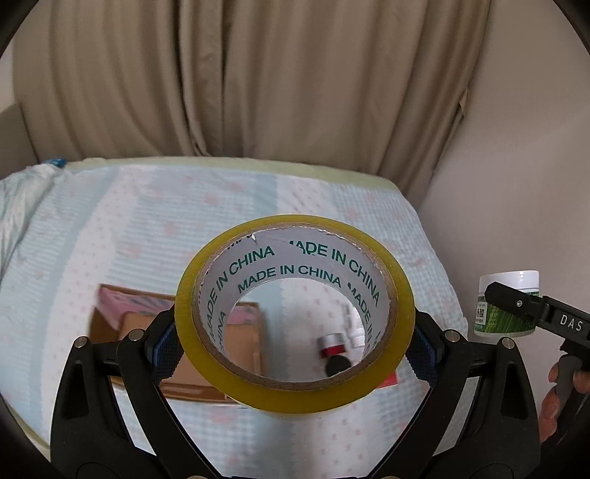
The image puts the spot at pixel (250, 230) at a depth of 0.109 m.
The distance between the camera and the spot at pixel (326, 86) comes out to 0.597 m.
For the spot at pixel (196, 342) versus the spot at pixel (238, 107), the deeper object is the spot at pixel (238, 107).
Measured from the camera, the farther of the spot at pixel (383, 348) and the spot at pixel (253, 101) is the spot at pixel (253, 101).
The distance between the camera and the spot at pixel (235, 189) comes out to 0.680 m.
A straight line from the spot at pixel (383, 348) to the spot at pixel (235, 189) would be 0.668 m long.
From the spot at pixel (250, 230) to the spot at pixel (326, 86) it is 0.667 m.
